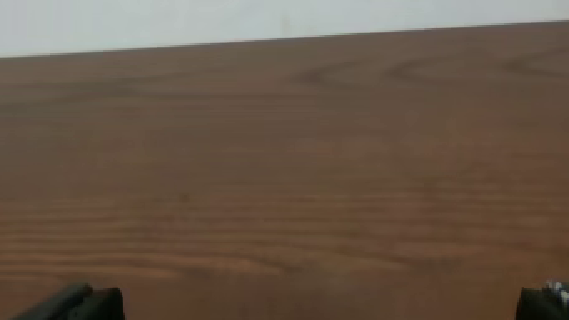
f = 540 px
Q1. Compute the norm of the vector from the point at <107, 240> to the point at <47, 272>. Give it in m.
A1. 0.039 m.

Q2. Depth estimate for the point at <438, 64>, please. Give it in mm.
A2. 521 mm.

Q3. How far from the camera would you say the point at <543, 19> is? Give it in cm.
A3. 57.5 cm.

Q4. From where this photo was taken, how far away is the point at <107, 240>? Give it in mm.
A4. 369 mm.

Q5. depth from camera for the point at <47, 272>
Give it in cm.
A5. 35.2 cm.

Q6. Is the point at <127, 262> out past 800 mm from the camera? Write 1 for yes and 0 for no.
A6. 0

